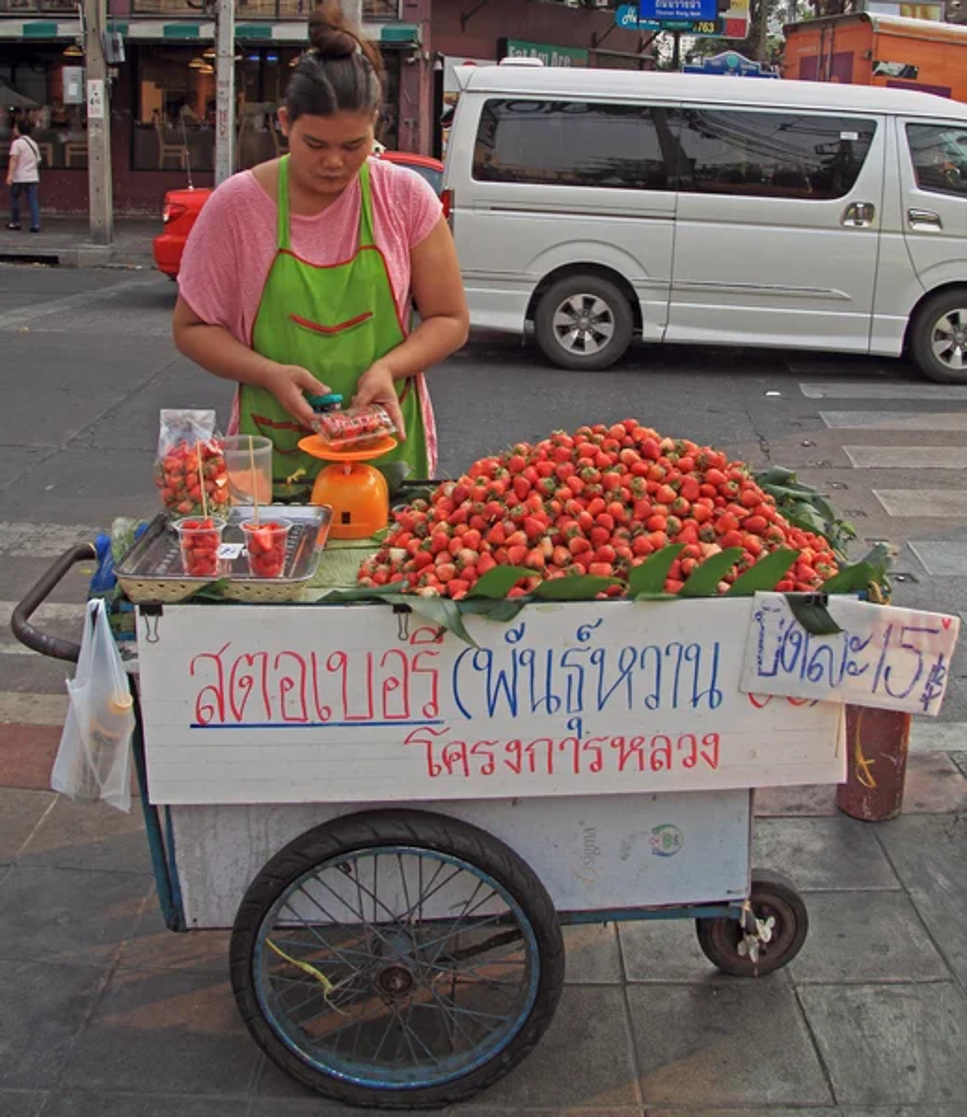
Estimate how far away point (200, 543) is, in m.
2.51
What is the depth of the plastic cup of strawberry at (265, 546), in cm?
252.7
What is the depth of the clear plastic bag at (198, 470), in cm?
285.5
